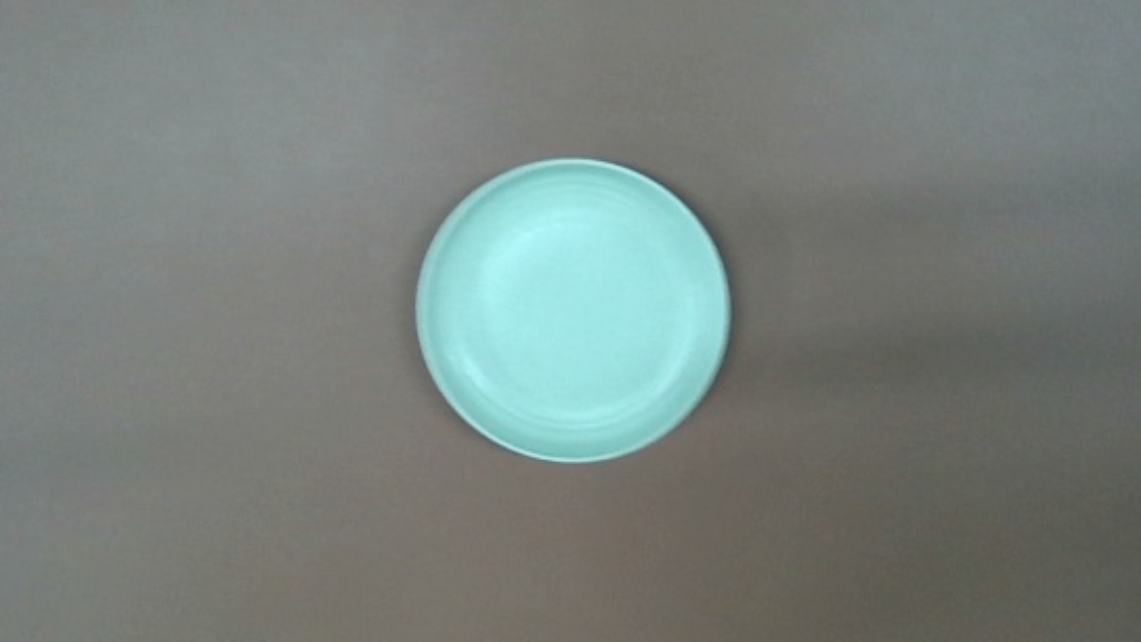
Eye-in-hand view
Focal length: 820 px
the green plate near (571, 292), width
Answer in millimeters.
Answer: ~201 mm.
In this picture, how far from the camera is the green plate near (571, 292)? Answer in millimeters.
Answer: ~546 mm.
